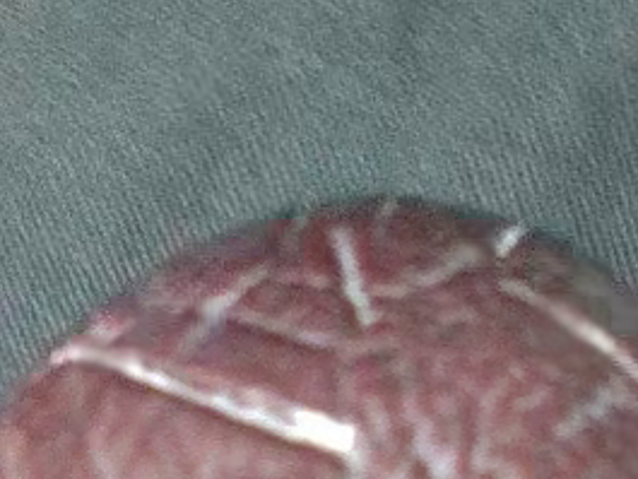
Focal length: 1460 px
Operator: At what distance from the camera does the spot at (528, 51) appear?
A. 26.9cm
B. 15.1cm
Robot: A. 26.9cm
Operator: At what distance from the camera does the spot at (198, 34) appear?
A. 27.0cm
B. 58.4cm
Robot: A. 27.0cm
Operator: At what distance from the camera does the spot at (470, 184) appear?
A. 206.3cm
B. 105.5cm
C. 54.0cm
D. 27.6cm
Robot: D. 27.6cm
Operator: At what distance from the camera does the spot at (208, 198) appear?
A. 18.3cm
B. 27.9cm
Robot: B. 27.9cm
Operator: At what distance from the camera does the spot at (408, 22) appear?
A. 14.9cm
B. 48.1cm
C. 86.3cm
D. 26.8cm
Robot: D. 26.8cm
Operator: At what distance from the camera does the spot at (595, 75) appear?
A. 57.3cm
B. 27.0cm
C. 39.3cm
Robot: B. 27.0cm
